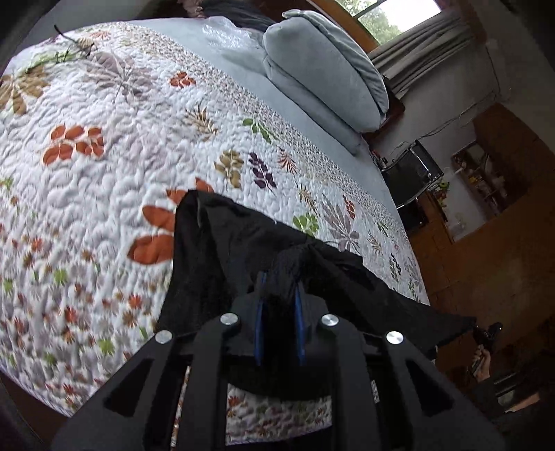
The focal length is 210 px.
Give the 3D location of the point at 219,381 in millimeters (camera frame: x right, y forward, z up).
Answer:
(-17, 48, -44)

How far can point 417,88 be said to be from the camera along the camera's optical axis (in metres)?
1.538

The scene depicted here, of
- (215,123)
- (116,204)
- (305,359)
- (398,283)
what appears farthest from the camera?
(398,283)

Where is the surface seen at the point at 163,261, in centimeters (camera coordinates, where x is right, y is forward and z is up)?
(-10.5, 17.2, -3.1)

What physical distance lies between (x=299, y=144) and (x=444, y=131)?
2.598m

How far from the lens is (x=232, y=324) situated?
0.073 metres

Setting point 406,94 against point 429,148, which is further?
point 429,148

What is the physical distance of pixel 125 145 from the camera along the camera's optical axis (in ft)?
0.609

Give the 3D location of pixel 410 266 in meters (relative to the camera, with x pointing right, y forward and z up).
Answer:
(0.605, 0.839, -0.180)

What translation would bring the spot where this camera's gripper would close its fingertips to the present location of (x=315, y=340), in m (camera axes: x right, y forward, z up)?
(0.014, -0.060, -0.007)

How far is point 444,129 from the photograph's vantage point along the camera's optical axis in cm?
187.4

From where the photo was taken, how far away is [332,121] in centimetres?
92.3

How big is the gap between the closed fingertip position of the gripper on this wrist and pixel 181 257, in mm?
103

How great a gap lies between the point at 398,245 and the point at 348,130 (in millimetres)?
617

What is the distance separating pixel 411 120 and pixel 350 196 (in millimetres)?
2014

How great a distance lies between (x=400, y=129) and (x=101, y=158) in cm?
259.8

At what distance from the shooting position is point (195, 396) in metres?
0.041

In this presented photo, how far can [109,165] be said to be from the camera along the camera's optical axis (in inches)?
6.37

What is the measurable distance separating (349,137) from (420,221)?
1.277 m

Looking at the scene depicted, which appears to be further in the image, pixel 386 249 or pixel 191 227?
pixel 386 249

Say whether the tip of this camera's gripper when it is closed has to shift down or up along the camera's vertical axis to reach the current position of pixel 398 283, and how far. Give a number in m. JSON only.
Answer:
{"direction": "down", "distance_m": 0.155}

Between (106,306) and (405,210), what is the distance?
213.0cm

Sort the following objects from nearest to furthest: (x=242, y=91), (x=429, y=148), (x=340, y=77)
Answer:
(x=242, y=91)
(x=340, y=77)
(x=429, y=148)

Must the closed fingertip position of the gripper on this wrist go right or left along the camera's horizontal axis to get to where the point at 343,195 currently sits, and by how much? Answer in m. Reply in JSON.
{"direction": "right", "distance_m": 0.215}

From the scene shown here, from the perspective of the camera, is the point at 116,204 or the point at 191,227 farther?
the point at 191,227

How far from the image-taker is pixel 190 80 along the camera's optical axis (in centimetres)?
36.5

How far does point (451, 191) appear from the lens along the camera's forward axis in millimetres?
2214
